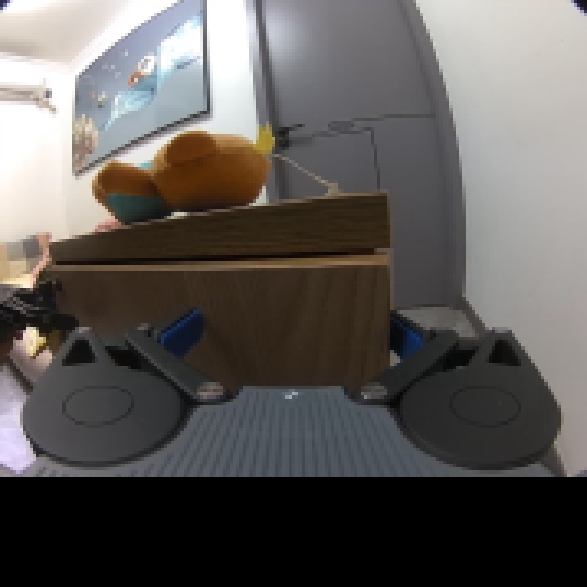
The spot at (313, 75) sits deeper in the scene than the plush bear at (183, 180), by 100.0 cm.
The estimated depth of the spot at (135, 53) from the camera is 138.6 cm.
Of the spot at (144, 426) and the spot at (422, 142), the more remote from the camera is the spot at (422, 142).
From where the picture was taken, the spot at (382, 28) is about 105.2 cm away.
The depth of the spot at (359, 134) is 121.6 cm.
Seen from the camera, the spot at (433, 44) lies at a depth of 91.7 cm.
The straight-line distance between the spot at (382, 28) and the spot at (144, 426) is 164.0 cm.
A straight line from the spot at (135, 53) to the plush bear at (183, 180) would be 206.7 cm long.
